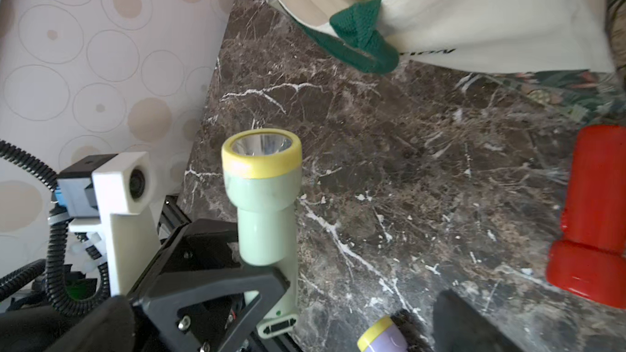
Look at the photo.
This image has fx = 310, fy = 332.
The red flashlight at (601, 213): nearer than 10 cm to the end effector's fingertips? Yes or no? no
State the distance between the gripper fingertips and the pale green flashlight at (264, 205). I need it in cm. 7.5
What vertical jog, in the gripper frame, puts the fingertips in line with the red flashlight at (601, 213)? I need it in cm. down: 6.0
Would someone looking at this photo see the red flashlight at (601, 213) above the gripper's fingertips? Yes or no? yes
